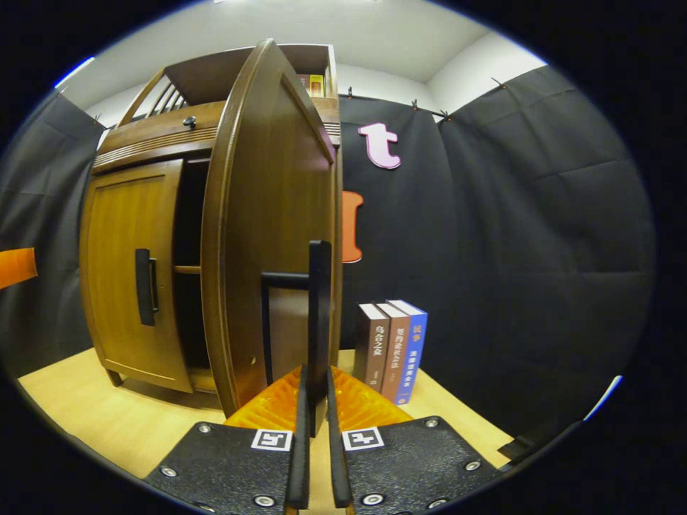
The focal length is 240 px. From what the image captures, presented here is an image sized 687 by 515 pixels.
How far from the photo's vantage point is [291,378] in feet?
0.368

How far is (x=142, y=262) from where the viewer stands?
0.879ft

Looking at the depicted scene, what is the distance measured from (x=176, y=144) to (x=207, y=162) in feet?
0.286

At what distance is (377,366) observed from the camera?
1.450ft

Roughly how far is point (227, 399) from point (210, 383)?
0.393m

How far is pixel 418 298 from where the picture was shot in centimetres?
96.4

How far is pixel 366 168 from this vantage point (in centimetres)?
93.1

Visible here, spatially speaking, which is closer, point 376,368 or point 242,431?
point 242,431

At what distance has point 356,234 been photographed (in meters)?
0.923

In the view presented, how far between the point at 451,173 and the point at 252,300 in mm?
1181

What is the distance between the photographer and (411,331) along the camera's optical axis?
0.442m

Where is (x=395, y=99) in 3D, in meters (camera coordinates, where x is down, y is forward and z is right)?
(-1.040, 1.006, 0.349)

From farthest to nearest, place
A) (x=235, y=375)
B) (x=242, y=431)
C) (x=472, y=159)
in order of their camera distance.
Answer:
(x=472, y=159)
(x=235, y=375)
(x=242, y=431)

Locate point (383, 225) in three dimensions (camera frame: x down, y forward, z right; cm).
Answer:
(-15.0, 94.2, 16.8)

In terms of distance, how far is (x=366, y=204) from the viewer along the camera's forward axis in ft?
3.053

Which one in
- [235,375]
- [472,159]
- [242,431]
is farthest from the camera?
[472,159]

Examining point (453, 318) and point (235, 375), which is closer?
point (235, 375)

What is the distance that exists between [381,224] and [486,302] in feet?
2.073

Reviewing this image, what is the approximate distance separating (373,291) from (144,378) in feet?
2.834

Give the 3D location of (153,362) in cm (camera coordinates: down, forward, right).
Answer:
(25.0, 30.2, -38.3)

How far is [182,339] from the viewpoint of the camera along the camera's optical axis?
0.338m

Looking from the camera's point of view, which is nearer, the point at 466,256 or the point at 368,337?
the point at 368,337

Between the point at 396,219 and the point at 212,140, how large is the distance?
2.571ft
